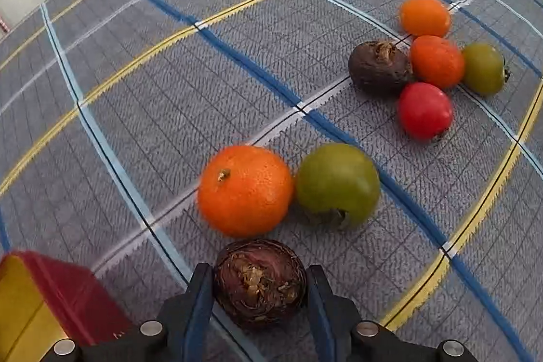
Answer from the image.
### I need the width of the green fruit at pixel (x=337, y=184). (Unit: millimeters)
approximately 36 mm

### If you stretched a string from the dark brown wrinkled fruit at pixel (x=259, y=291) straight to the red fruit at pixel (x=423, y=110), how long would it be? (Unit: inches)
approximately 4.5 in

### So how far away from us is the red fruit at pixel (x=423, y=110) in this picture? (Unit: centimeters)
approximately 12.5 cm

